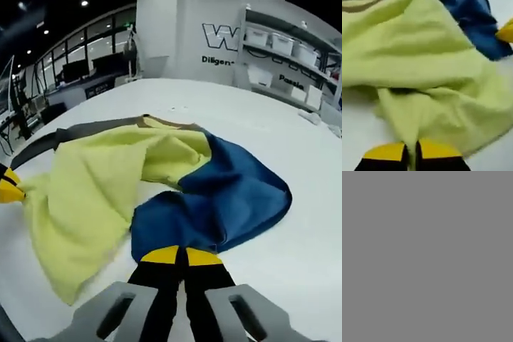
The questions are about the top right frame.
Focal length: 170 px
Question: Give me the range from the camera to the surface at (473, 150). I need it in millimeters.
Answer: 159 mm

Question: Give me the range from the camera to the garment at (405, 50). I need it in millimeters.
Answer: 192 mm

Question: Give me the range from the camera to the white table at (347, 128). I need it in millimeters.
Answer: 155 mm

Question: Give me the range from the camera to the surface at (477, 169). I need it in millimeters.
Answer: 153 mm

